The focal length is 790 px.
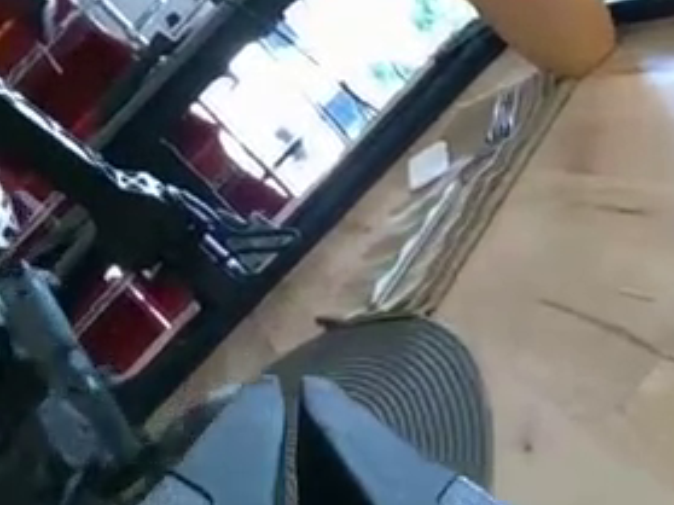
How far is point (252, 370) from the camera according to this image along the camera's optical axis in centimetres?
65.5

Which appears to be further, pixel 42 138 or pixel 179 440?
pixel 42 138

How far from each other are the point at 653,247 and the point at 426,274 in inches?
6.93

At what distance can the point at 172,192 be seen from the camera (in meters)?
0.724

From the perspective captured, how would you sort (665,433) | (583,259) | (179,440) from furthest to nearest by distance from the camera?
(583,259), (179,440), (665,433)

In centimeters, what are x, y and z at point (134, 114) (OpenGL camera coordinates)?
(-27.4, 18.5, -103.1)

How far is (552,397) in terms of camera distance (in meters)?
0.373

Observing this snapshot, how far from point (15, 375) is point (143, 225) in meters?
0.347

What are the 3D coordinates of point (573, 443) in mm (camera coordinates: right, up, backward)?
(97, -80, -342)

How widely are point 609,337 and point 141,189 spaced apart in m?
0.455

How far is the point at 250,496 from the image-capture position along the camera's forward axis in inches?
2.67

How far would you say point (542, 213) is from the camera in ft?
1.661

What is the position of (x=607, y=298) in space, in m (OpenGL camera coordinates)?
(0.128, -0.023, -0.399)

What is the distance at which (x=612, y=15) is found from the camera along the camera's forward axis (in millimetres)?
645

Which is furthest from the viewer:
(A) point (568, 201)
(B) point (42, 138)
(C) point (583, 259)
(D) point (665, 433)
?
(B) point (42, 138)

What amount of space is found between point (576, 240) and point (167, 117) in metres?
0.715

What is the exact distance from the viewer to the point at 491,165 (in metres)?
0.604

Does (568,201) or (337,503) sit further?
(568,201)

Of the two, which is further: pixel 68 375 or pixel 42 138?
pixel 42 138

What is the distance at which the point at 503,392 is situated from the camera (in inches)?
15.66

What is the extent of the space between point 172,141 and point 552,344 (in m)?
0.766

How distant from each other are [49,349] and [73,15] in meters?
2.364

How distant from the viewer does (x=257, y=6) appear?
1.062m
